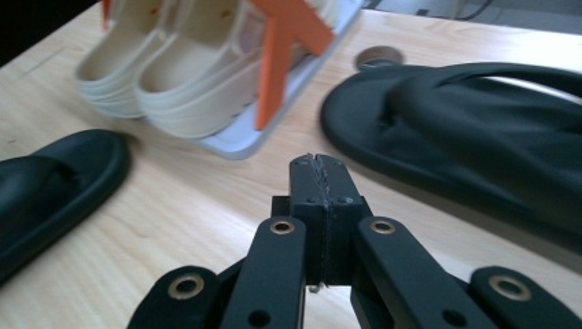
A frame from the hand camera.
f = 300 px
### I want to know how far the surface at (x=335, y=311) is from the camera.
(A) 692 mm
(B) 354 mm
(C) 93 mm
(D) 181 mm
(D) 181 mm

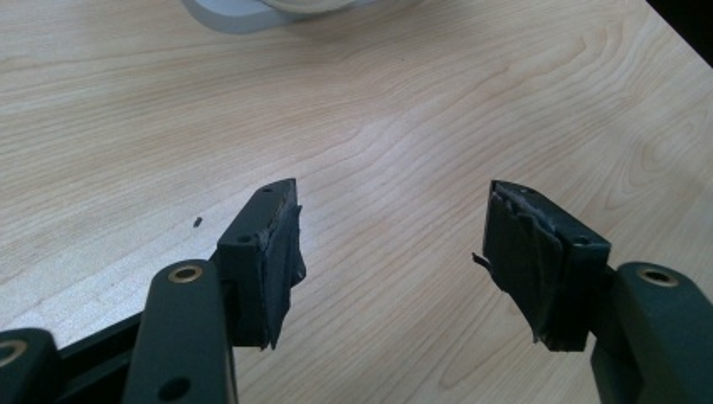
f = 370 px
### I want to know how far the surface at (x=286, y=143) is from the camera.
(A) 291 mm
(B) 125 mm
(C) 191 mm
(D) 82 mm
(C) 191 mm

